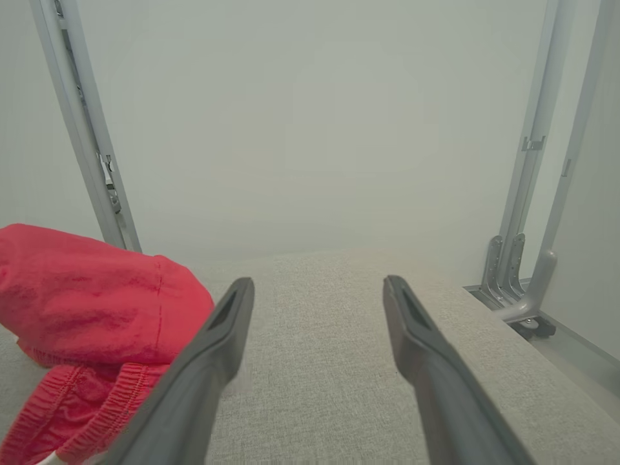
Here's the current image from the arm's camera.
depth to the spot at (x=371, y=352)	285mm
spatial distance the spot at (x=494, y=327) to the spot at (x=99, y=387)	365mm
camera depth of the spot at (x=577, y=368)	717mm
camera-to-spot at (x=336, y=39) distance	687mm
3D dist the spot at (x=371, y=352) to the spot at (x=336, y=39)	651mm
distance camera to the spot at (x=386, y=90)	733mm
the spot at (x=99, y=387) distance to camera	202mm
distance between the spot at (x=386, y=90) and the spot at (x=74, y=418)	767mm
